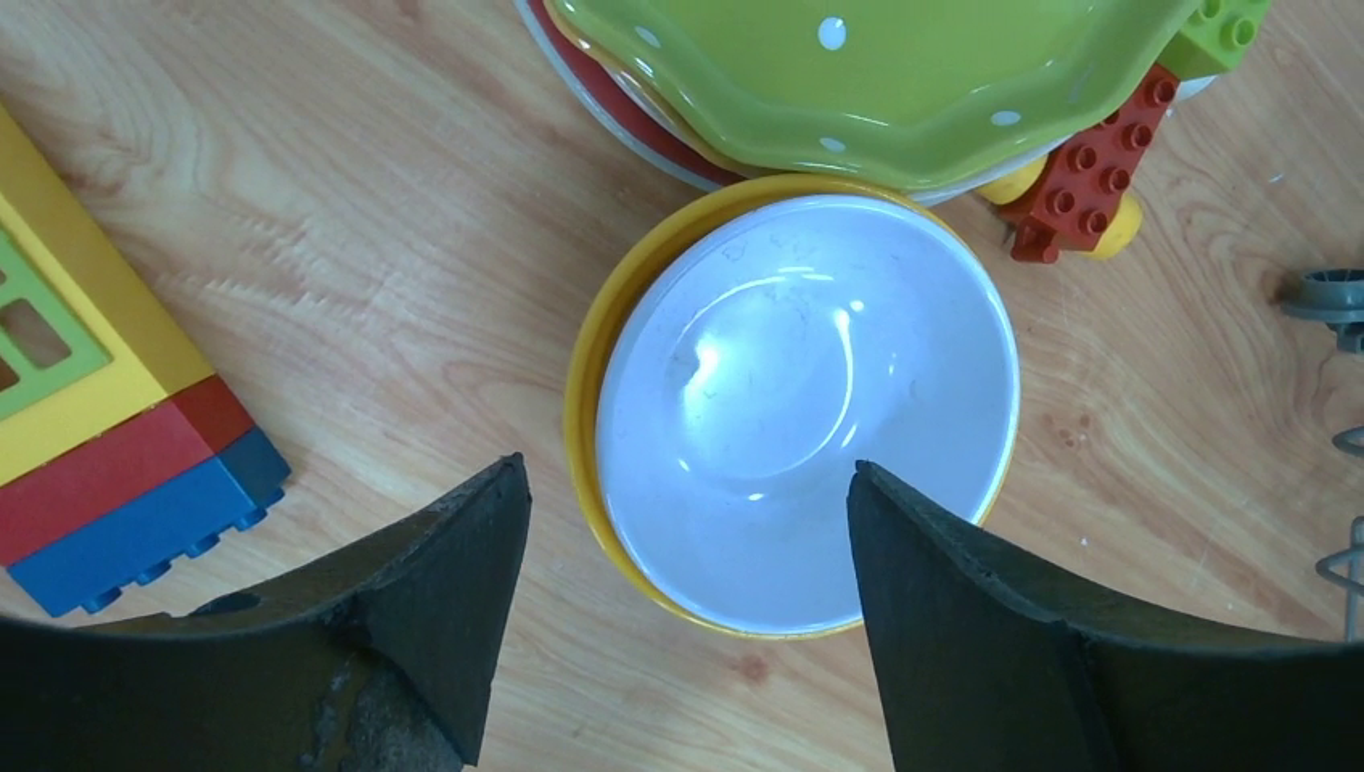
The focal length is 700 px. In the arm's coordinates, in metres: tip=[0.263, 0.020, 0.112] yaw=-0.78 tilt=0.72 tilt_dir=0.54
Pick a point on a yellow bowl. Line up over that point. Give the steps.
Yellow bowl: pixel (579, 441)
Spot straight below the gripper: (666, 442)
Error right in the picture ≈ -0.022 m
Error up in the picture ≈ 0.001 m
Picture right, in the arm's axes = (cos(yaw), sin(yaw)) = (cos(-0.78), sin(-0.78)) = (0.711, -0.703)
Picture up, in the arm's axes = (-sin(yaw), cos(yaw)) = (0.703, 0.711)
Move = error right · picture right + error up · picture up = -0.022 · (0.711, -0.703) + 0.001 · (0.703, 0.711) = (-0.015, 0.016) m
New position = tip + move = (0.263, 0.020) + (-0.015, 0.016) = (0.248, 0.036) m
Distance to move = √((-0.015)² + 0.016²) = 0.022 m
Already lined up (within 0.02 m)? 0.022 ≥ 0.02, so no
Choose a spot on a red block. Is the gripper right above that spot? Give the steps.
Red block: pixel (182, 433)
Spot straight below the gripper: (666, 442)
Error right in the picture ≈ -0.129 m
Error up in the picture ≈ -0.005 m
Picture right, in the arm's axes = (cos(yaw), sin(yaw)) = (cos(-0.78), sin(-0.78)) = (0.711, -0.703)
Picture up, in the arm's axes = (-sin(yaw), cos(yaw)) = (0.703, 0.711)
Move = error right · picture right + error up · picture up = -0.129 · (0.711, -0.703) + (-0.005) · (0.703, 0.711) = (-0.095, 0.087) m
New position = tip + move = (0.263, 0.020) + (-0.095, 0.087) = (0.168, 0.107) m
Distance to move = √((-0.095)² + 0.087²) = 0.129 m
Lined up (within 0.02 m)? 0.129 ≥ 0.02, so no
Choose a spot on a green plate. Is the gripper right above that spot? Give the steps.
Green plate: pixel (896, 92)
Spot straight below the gripper: (666, 442)
Error right in the picture ≈ 0.061 m
Error up in the picture ≈ 0.088 m
Picture right, in the arm's axes = (cos(yaw), sin(yaw)) = (cos(-0.78), sin(-0.78)) = (0.711, -0.703)
Picture up, in the arm's axes = (-sin(yaw), cos(yaw)) = (0.703, 0.711)
Move = error right · picture right + error up · picture up = 0.061 · (0.711, -0.703) + 0.088 · (0.703, 0.711) = (0.105, 0.020) m
New position = tip + move = (0.263, 0.020) + (0.105, 0.020) = (0.368, 0.040) m
Distance to move = √(0.105² + 0.020²) = 0.107 m
Lined up (within 0.02 m)? 0.107 ≥ 0.02, so no
